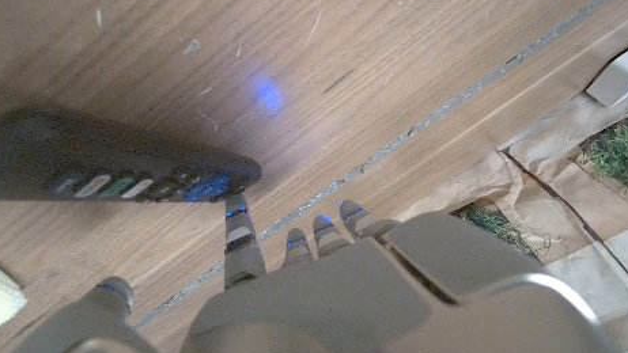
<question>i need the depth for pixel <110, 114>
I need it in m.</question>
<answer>0.129 m.</answer>
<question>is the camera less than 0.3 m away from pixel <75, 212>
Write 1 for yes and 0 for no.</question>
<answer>1</answer>
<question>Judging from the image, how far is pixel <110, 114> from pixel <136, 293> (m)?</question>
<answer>0.198 m.</answer>
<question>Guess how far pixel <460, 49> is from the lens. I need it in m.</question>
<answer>0.251 m.</answer>
